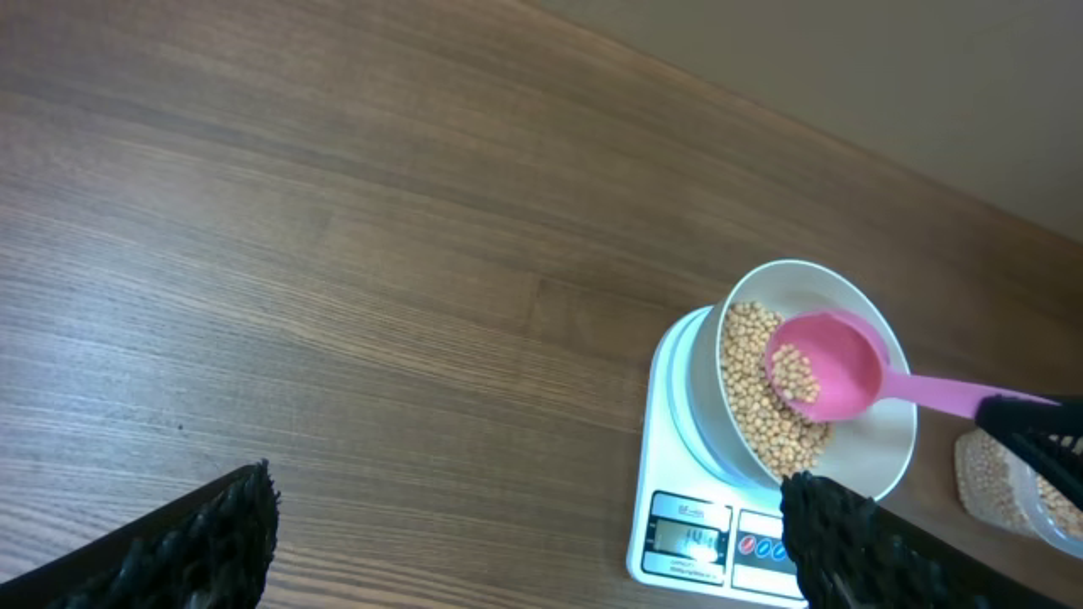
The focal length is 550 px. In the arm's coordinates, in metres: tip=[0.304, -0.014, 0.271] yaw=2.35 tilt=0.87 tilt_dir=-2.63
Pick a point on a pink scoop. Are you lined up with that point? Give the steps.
Pink scoop: at (836, 339)
Going straight down, the gripper lands at: (404, 511)
Offset right in the image ≈ 0.264 m
Offset up in the image ≈ 0.111 m
Image right, in the arm's axes = (cos(yaw), sin(yaw)) = (cos(2.35), sin(2.35)) = (-0.703, 0.711)
Image up, in the arm's axes = (-sin(yaw), cos(yaw)) = (-0.711, -0.703)
Move = offset right × image right + offset up × image up = 0.264 × (-0.703, 0.711) + 0.111 × (-0.711, -0.703) = (-0.265, 0.110) m
Target = tip + move = (0.304, -0.014) + (-0.265, 0.110) = (0.039, 0.096) m
Length of the move = √((-0.265)² + 0.110²) = 0.287 m
Lined up (within 0.02 m)? 0.287 ≥ 0.02, so no
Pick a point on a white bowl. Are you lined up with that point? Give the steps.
White bowl: at (796, 286)
Going straight down, the gripper lands at: (404, 511)
Offset right in the image ≈ 0.266 m
Offset up in the image ≈ 0.161 m
Image right, in the arm's axes = (cos(yaw), sin(yaw)) = (cos(2.35), sin(2.35)) = (-0.703, 0.711)
Image up, in the arm's axes = (-sin(yaw), cos(yaw)) = (-0.711, -0.703)
Move = offset right × image right + offset up × image up = 0.266 × (-0.703, 0.711) + 0.161 × (-0.711, -0.703) = (-0.301, 0.076) m
Target = tip + move = (0.304, -0.014) + (-0.301, 0.076) = (0.003, 0.062) m
Length of the move = √((-0.301)² + 0.076²) = 0.310 m
Lined up (within 0.02 m)? 0.310 ≥ 0.02, so no
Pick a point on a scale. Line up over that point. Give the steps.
Scale: at (704, 548)
Going straight down, the gripper lands at: (404, 511)
Offset right in the image ≈ 0.209 m
Offset up in the image ≈ -0.022 m
Image right, in the arm's axes = (cos(yaw), sin(yaw)) = (cos(2.35), sin(2.35)) = (-0.703, 0.711)
Image up, in the arm's axes = (-sin(yaw), cos(yaw)) = (-0.711, -0.703)
Move = offset right × image right + offset up × image up = 0.209 × (-0.703, 0.711) + (-0.022) × (-0.711, -0.703) = (-0.131, 0.164) m
Target = tip + move = (0.304, -0.014) + (-0.131, 0.164) = (0.173, 0.150) m
Length of the move = √((-0.131)² + 0.164²) = 0.210 m
Already lined up (within 0.02 m)? 0.210 ≥ 0.02, so no
